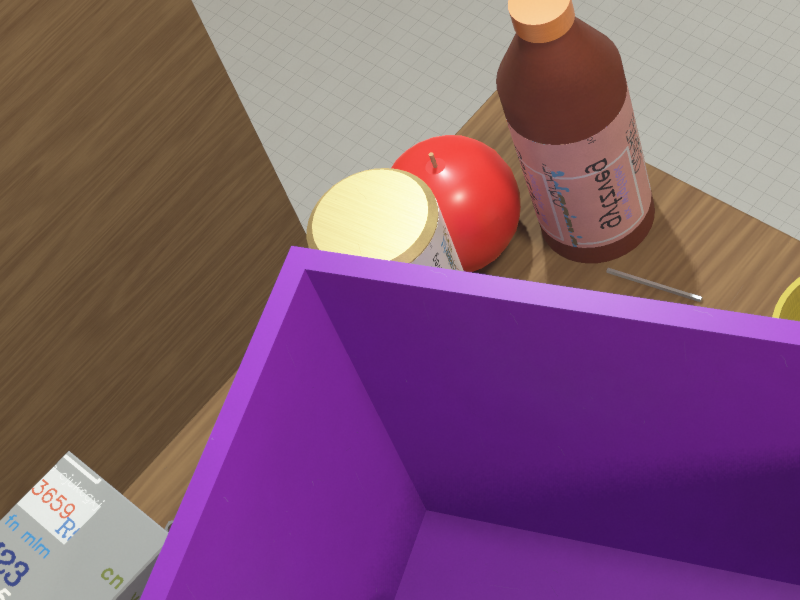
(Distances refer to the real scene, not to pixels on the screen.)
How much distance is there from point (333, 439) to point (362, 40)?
150.4 cm

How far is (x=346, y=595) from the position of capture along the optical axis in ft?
2.852

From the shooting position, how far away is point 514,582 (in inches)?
36.07

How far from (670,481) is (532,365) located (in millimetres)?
97

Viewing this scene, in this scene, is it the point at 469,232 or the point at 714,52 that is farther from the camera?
the point at 714,52

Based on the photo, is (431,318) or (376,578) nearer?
(431,318)

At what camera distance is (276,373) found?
0.766 metres

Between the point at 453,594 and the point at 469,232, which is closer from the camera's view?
the point at 453,594

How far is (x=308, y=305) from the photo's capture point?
0.785m

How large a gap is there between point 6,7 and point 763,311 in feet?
1.828

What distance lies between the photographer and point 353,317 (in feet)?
2.621

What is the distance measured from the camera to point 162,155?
4.660ft

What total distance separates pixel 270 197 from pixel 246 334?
0.431ft

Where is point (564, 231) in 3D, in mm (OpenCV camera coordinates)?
(87, -36, 994)

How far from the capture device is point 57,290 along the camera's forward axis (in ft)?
4.597

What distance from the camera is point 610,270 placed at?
3.294 ft

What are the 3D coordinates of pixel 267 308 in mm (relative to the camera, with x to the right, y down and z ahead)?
(-54, 3, 770)
